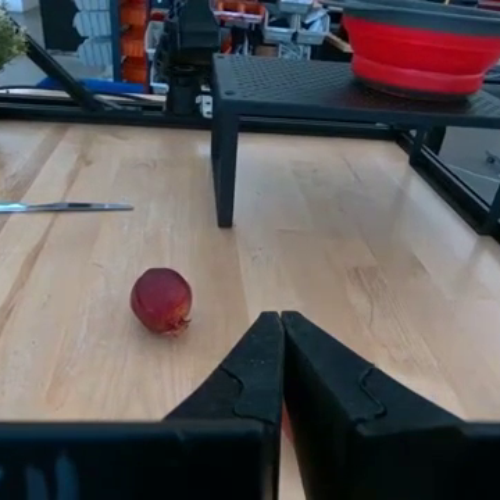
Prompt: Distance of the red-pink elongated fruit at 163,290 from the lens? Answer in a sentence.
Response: The scene depth at the red-pink elongated fruit at 163,290 is 13.0 inches.

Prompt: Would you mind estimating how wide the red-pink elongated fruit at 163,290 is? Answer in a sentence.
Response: Side to side, the width of the red-pink elongated fruit at 163,290 is about 1.8 inches.

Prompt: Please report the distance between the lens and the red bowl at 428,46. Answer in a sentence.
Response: From the viewpoint of this photo, the red bowl at 428,46 is 16.3 inches away.

